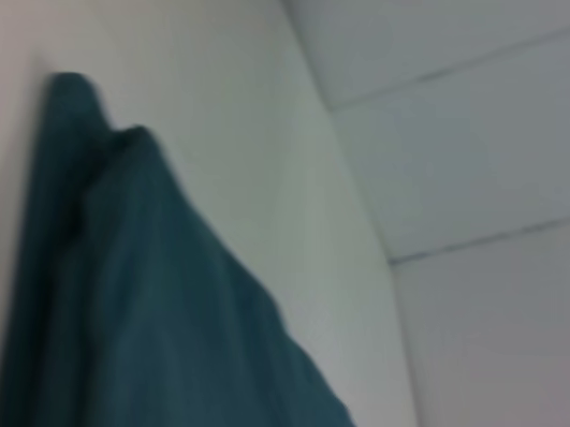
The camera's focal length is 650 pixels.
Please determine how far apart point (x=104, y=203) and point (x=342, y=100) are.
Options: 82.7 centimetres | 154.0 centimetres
82.7 centimetres
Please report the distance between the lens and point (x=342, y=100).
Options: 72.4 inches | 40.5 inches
40.5 inches
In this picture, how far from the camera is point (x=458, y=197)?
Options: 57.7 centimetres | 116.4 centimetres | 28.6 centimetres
116.4 centimetres
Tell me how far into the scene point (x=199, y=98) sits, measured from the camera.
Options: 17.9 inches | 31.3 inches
17.9 inches
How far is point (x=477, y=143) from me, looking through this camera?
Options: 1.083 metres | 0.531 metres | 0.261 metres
1.083 metres
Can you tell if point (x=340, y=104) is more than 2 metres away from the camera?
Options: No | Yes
No
